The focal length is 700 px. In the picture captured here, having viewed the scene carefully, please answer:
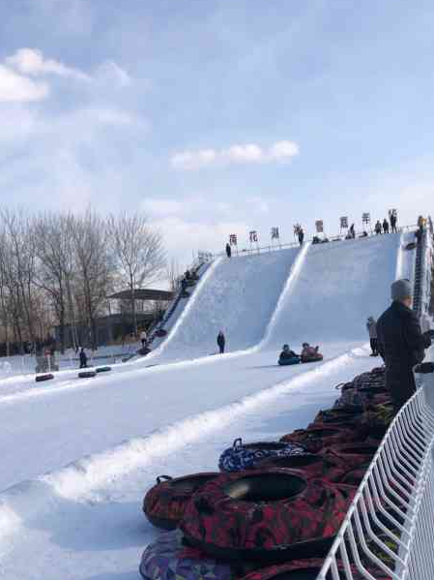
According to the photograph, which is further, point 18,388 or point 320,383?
point 18,388

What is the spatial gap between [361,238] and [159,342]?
2062 cm

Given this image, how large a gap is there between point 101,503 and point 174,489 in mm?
1407

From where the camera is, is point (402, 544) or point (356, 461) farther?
point (356, 461)

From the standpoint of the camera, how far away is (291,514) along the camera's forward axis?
4539 mm

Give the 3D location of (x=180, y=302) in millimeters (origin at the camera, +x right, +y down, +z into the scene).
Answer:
(-2697, 953, 51597)

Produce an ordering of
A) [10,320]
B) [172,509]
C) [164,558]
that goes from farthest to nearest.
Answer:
1. [10,320]
2. [172,509]
3. [164,558]

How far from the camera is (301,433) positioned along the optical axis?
8.48 m

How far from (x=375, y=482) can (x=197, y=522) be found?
8.66ft

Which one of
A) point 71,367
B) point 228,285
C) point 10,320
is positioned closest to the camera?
point 71,367

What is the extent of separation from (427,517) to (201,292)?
49554 mm

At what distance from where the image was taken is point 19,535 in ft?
20.7

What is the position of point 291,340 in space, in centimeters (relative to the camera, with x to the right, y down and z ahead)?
(428, 291, 4024)

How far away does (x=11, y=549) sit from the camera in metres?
5.96

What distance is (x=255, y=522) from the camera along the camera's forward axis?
14.7 feet

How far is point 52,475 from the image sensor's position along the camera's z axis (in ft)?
25.2

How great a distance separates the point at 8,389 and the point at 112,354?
24299 millimetres

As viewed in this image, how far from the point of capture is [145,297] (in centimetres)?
6816

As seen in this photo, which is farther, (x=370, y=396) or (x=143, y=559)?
(x=370, y=396)

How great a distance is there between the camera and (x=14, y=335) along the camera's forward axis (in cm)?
6537

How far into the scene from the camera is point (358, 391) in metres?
11.8

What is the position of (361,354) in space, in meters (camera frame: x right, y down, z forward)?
(5.82, 2.63, 28.28)

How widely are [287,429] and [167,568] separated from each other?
7.37 m
